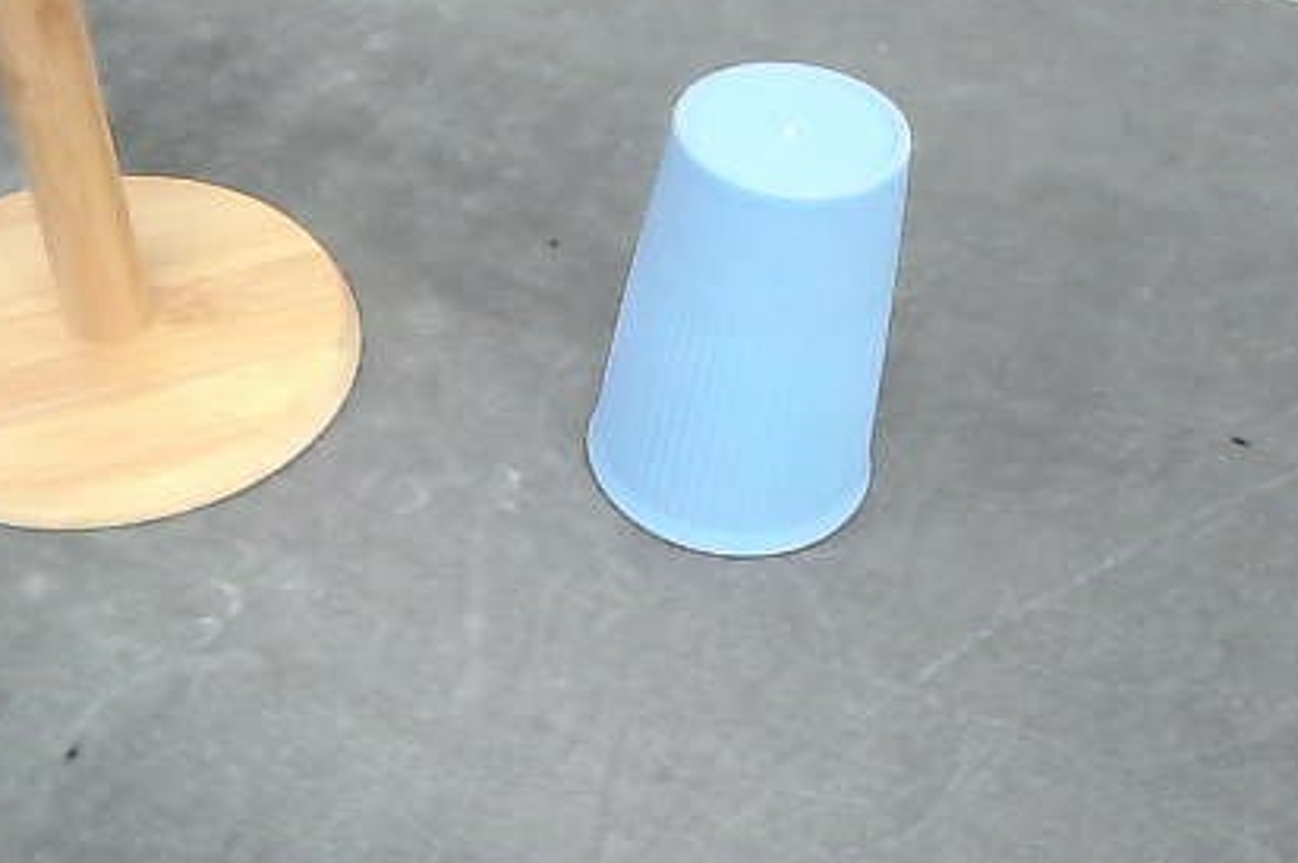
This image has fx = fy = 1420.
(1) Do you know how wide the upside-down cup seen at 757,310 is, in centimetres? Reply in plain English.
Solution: To grasp the upside-down cup seen at 757,310, the gripper must open about 7 centimetres.
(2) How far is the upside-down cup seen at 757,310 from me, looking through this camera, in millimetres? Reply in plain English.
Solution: The range from the camera to the upside-down cup seen at 757,310 is 344 millimetres.
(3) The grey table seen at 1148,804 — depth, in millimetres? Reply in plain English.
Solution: The distance from the camera to the grey table seen at 1148,804 is 351 millimetres.
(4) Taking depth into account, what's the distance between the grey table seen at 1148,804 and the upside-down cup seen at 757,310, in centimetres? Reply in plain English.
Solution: Going straight from the grey table seen at 1148,804 to the upside-down cup seen at 757,310 covers 15 centimetres.
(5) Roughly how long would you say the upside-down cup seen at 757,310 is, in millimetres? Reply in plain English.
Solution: At full length, the upside-down cup seen at 757,310 measures close to 126 millimetres.
